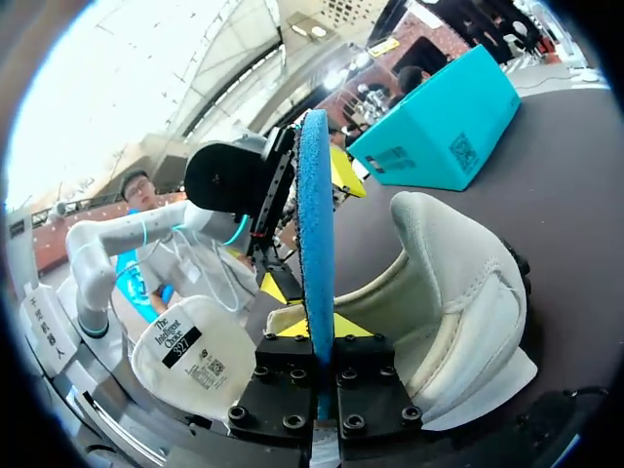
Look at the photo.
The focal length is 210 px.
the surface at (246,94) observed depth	4.621 metres.
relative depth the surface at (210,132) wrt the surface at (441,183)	4.556 metres.
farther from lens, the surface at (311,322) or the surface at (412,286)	The surface at (412,286).
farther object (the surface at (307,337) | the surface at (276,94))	The surface at (276,94).
